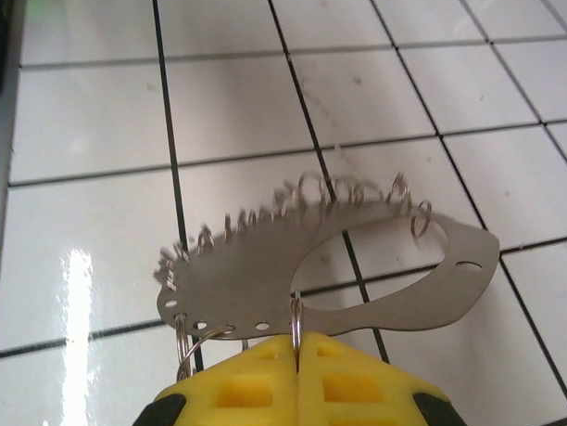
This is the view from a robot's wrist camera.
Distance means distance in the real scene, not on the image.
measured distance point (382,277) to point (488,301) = 6.9 cm.
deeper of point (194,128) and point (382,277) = Point (194,128).
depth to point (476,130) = 29.1 cm.
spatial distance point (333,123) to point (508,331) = 18.1 cm.
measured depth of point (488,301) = 22.5 cm.
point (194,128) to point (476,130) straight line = 22.1 cm.
